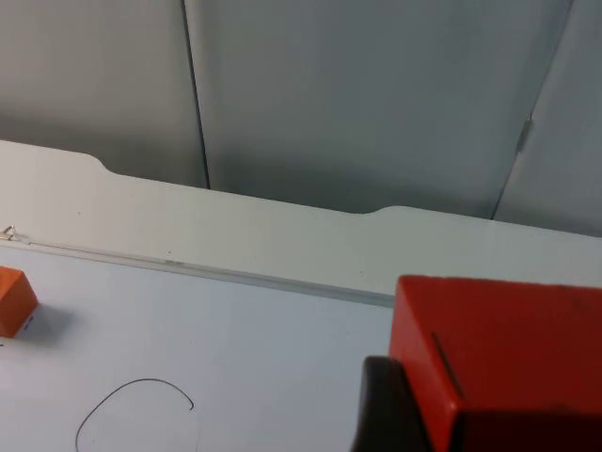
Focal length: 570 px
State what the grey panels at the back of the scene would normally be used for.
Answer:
Upright panels like these are normally used to enclose or divide off a space.
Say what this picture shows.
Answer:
The picture shows a white surface with a dark curved line on it, a small orange block at the left edge, a large red object in the lower right corner, and grey panels behind.
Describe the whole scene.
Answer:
A pale, flat surface fills the lower part of the view, with a thin dark curve on it and an orange block at the left edge. A big red object with a black part beside it takes up the lower right corner. Behind the surface is a white raised strip with grey panels above it.
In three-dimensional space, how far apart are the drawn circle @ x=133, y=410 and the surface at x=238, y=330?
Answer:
12.7 cm
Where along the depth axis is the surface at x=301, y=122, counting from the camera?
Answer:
72.6 cm
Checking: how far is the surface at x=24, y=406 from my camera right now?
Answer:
53.0 cm
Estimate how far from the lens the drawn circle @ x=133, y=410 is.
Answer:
52.9 cm
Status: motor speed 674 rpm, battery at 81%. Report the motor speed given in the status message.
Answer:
The motor speed is 674 rpm.
